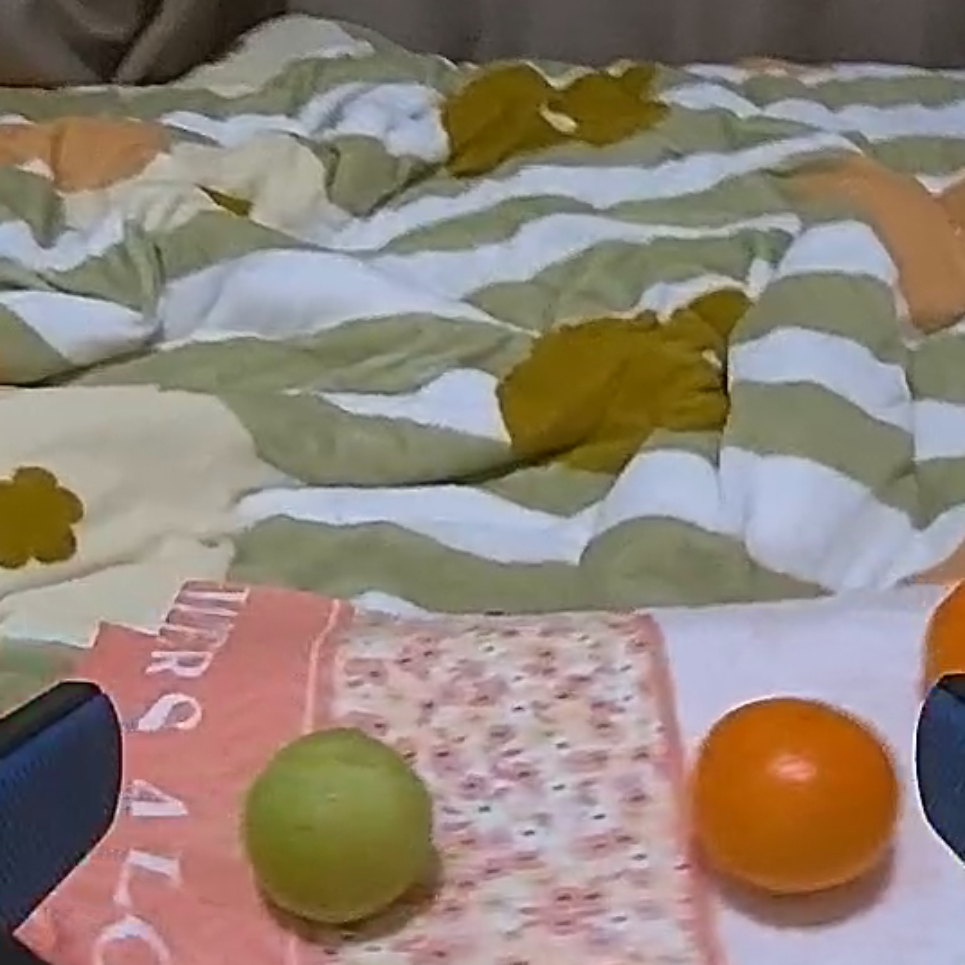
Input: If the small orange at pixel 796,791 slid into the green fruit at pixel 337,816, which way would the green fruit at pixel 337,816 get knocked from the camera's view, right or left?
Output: Left.
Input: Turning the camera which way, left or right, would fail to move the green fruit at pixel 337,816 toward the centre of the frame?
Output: Right.
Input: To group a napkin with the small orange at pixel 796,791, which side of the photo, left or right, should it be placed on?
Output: Right.
